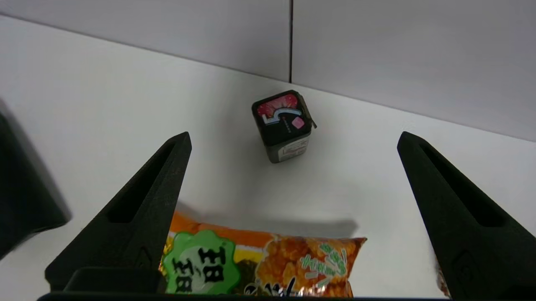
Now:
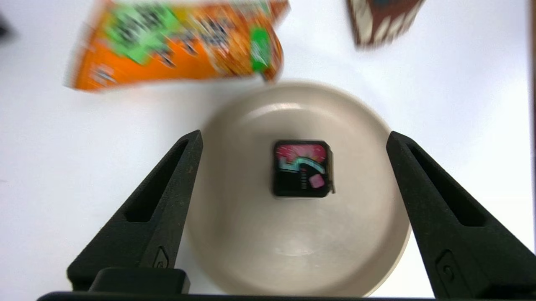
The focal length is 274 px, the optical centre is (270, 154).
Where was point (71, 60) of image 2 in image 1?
hidden
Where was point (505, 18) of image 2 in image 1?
out of view
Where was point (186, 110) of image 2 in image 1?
out of view
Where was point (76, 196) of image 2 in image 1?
out of view
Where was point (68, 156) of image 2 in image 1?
out of view
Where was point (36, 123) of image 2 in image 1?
out of view
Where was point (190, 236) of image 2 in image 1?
out of view
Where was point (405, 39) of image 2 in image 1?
hidden
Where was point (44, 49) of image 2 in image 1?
hidden
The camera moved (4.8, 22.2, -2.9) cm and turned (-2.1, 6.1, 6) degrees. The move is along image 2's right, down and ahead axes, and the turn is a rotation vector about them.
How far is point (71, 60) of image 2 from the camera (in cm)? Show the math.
Same point in image 1: hidden, so can't triangulate
Estimated depth ≈ 31.0 cm
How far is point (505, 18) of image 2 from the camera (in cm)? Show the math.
Same point in image 1: out of view, so can't triangulate
Estimated depth ≈ 33.8 cm
